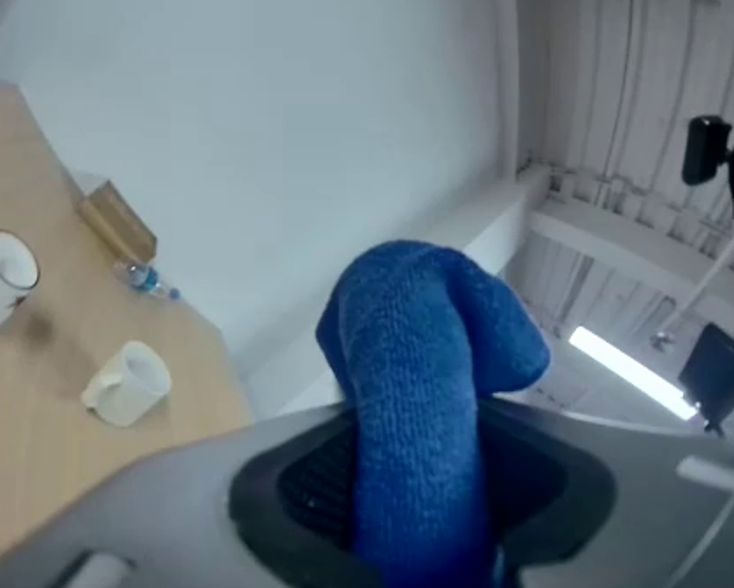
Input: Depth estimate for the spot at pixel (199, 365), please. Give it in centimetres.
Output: 66 centimetres
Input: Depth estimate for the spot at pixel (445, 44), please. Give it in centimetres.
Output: 79 centimetres
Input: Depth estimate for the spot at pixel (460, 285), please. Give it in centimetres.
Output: 9 centimetres
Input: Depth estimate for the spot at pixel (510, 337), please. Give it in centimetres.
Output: 9 centimetres
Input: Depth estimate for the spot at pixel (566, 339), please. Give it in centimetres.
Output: 250 centimetres
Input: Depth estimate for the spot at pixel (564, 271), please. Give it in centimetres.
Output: 197 centimetres
